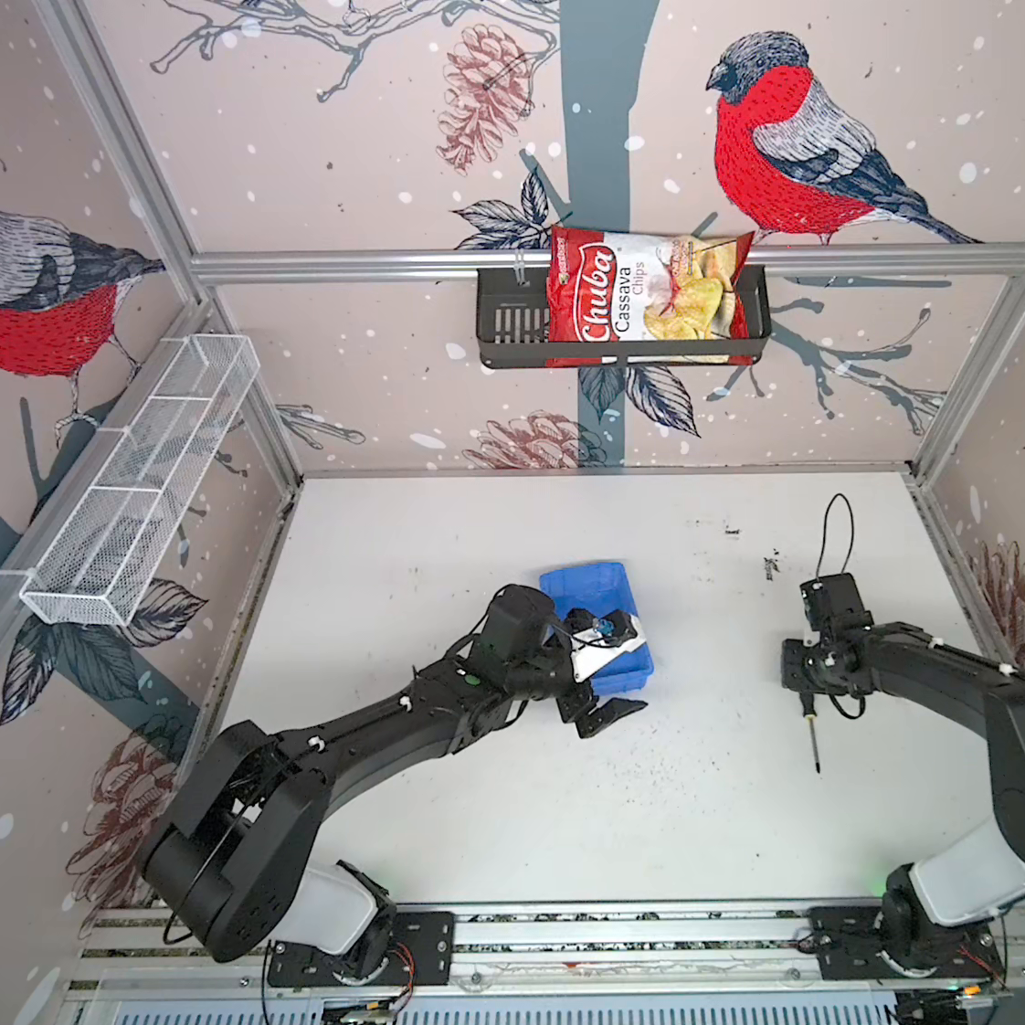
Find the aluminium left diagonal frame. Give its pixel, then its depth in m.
(5, 619), 0.615 m
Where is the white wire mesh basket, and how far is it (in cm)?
(148, 467), 81.2 cm
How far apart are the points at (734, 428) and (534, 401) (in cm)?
36.9
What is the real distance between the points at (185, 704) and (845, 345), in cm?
115.4
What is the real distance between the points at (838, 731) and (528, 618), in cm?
51.4
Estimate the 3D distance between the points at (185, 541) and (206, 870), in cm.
65.9
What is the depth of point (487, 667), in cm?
68.0
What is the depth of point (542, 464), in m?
1.268
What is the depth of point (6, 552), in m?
0.657
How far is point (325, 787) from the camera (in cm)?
46.3
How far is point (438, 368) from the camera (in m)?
1.110
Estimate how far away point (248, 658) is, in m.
0.992
